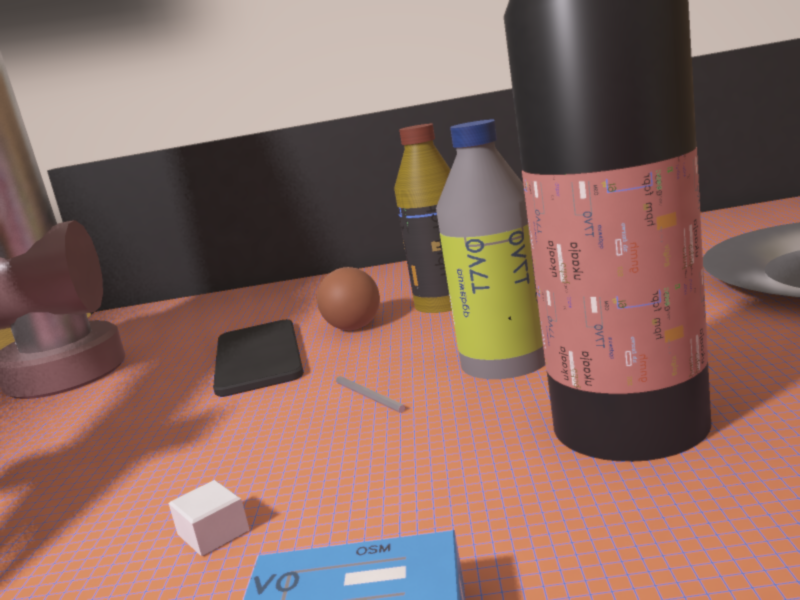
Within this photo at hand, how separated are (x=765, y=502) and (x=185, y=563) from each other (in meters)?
0.281

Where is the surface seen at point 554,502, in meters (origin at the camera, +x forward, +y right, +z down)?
(0.376, 0.077, 0.101)

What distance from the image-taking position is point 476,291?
0.512 m

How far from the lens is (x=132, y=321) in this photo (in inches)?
33.25

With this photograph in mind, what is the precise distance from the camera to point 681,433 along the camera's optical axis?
397 mm

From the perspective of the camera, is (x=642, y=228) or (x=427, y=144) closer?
(x=642, y=228)

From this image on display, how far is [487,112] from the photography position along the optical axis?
85.8 centimetres

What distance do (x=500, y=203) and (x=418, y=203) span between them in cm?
17.7

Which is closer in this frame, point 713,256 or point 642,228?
point 642,228

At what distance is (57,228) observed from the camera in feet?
2.143

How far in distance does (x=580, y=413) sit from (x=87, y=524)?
286mm

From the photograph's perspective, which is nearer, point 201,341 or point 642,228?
point 642,228

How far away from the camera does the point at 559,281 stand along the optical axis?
388 millimetres

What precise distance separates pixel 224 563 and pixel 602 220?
0.250m

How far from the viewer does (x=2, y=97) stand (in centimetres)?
61.2

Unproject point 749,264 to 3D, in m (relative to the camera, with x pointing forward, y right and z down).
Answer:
(0.647, 0.299, -0.030)

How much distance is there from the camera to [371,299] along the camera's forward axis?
26.10 inches

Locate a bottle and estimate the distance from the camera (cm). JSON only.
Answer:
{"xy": [489, 259], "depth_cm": 50.2}
